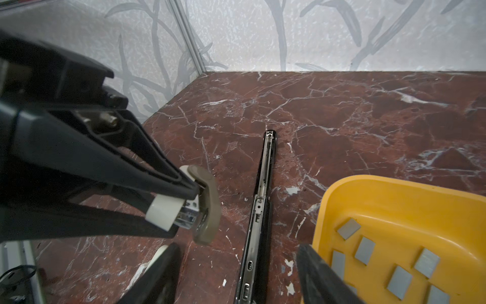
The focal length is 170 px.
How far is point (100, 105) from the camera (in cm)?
11.0
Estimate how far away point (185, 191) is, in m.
0.104
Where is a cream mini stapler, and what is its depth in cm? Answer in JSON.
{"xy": [181, 210], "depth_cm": 10.7}
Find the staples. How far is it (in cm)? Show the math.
Position in the image: (364, 247)
Edges: (360, 261), (369, 240)
Apparent size = sqrt((369 - 360)^2 + (261 - 240)^2) = 23 px
Real size: about 2.6 cm
Depth = focal length * real size / apparent size = 170 * 2.6 / 23 = 19.2 cm
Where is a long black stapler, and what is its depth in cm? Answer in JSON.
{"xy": [259, 210], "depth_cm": 24.4}
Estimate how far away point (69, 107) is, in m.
0.083
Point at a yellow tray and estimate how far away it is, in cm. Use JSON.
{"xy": [394, 184], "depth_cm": 18.2}
